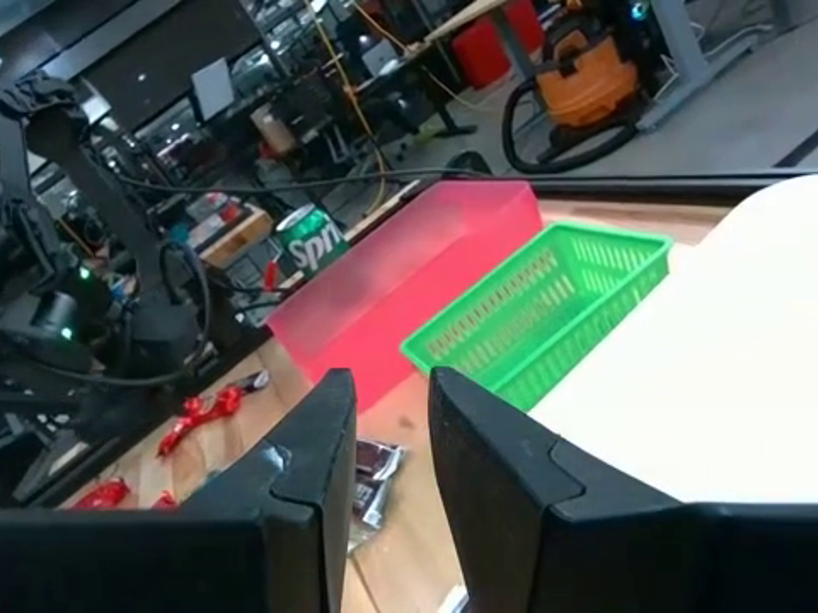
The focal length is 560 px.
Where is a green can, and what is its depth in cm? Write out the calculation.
Position in the image: (311, 237)
Edges: (293, 213), (328, 263)
Apparent size = sqrt((328 - 293)^2 + (263 - 213)^2) = 61 px
Real size: about 7.0 cm
Depth = focal length * real size / apparent size = 560 * 7.0 / 61 = 64.3 cm
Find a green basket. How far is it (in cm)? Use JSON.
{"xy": [515, 332], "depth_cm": 40.7}
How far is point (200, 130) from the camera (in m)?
4.145
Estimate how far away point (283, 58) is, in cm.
418.9
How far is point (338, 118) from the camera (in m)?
3.795
